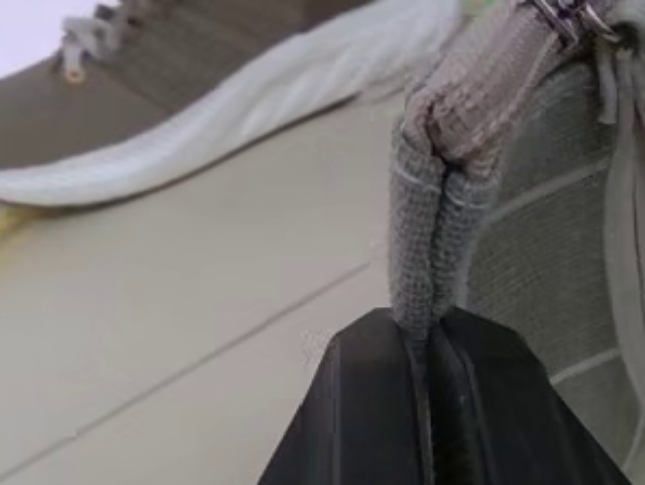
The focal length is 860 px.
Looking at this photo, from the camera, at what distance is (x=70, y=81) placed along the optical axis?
0.387 m

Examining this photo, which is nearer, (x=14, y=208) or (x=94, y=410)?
(x=94, y=410)

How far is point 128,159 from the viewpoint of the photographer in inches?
15.14

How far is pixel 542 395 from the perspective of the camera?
0.075 metres

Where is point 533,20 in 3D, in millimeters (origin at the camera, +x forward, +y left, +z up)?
(92, -23, 24)

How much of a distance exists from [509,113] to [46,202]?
0.340 meters

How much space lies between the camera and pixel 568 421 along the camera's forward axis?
7.3 cm

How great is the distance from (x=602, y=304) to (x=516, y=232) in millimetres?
31

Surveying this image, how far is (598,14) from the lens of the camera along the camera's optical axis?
0.093 metres

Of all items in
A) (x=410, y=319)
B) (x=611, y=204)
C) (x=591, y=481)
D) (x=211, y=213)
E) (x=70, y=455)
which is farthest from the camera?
(x=211, y=213)

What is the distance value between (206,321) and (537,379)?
0.216 meters

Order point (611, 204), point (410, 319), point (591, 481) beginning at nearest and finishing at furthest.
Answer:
point (591, 481) < point (410, 319) < point (611, 204)

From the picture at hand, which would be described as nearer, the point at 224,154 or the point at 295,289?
the point at 295,289

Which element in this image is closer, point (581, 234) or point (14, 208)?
point (581, 234)

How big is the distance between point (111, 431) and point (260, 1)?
0.215 meters

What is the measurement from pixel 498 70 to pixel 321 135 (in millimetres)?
309

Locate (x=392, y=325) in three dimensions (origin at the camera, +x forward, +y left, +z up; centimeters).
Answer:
(9.0, -0.7, -0.9)

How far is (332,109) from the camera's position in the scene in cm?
41.7

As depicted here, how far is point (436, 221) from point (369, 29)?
32.8 cm

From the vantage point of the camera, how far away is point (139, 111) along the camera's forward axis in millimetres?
385

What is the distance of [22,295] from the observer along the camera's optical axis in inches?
13.58

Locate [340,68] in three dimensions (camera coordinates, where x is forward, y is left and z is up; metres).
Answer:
(0.402, -0.009, 0.081)

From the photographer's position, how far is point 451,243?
89 mm
